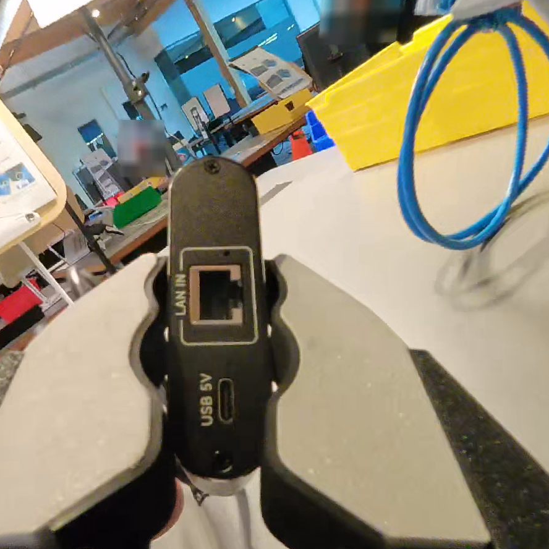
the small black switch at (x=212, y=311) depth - 11cm
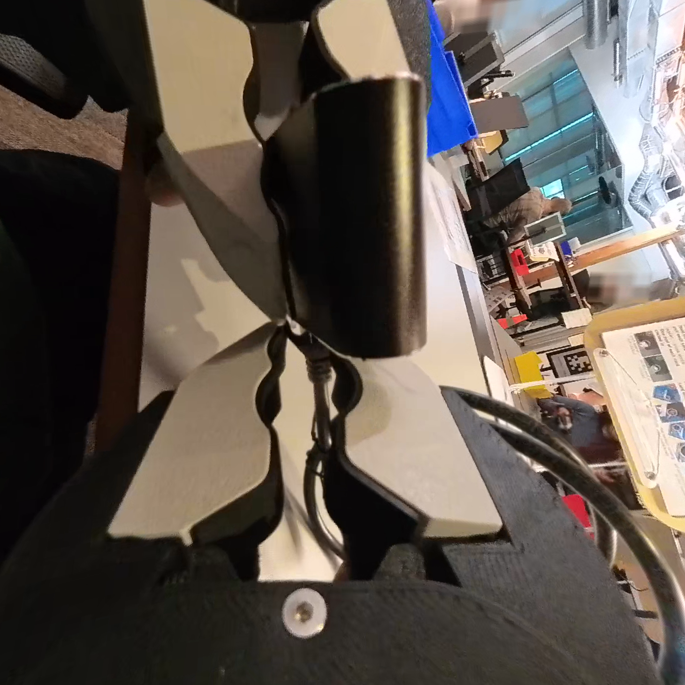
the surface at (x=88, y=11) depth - 9cm
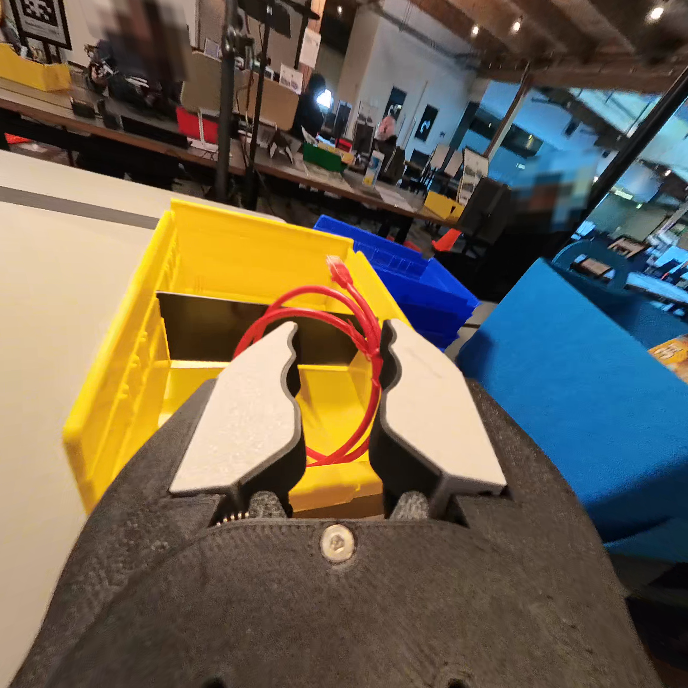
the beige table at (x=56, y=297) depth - 29cm
